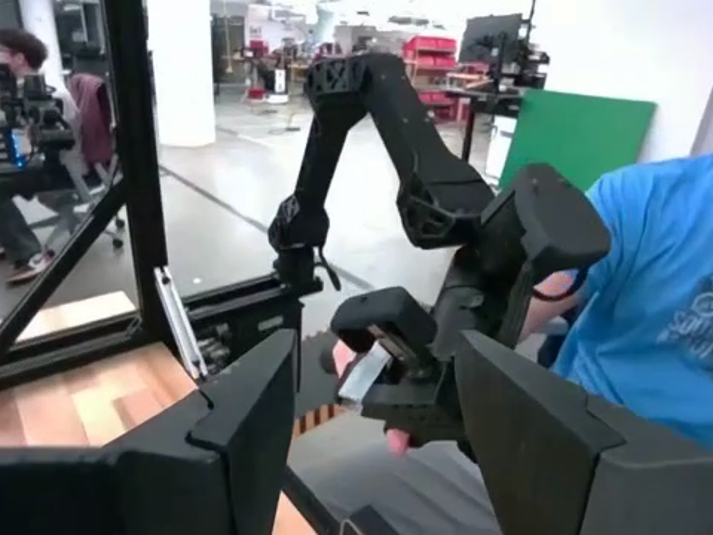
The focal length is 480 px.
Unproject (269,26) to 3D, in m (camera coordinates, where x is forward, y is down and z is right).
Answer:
(5.848, -2.949, -1.065)

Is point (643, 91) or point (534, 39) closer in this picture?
point (643, 91)

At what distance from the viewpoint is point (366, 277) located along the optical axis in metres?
3.109

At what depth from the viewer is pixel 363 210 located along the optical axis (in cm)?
438.0

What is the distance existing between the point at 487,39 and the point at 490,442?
4.144 meters

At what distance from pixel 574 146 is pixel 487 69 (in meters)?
0.925

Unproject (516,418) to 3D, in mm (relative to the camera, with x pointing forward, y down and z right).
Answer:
(78, 24, 26)

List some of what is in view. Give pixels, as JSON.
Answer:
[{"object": "blue shirt", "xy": [695, 297]}]

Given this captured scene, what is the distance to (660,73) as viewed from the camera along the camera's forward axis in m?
2.979

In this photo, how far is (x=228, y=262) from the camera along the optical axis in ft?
9.786

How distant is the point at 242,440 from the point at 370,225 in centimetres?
397.5

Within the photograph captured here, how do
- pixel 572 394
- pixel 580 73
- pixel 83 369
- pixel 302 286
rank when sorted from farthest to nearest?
pixel 580 73 → pixel 302 286 → pixel 83 369 → pixel 572 394

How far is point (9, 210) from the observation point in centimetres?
270.8

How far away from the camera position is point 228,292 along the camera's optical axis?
2.582ft

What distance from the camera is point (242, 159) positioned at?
523.9 centimetres

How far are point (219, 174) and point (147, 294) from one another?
4.462 metres

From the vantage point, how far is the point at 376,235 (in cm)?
381.0

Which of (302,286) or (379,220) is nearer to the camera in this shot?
(302,286)
